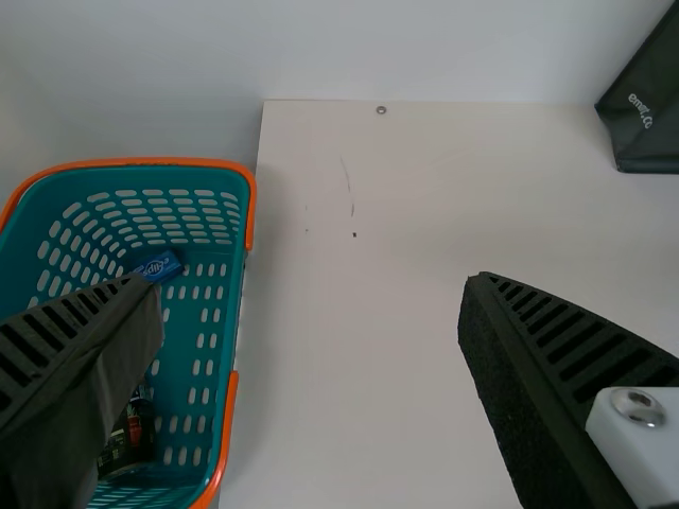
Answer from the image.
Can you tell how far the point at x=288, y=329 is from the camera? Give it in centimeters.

45.0

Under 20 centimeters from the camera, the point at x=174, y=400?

No.

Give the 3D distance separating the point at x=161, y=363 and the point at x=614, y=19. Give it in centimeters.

72.1

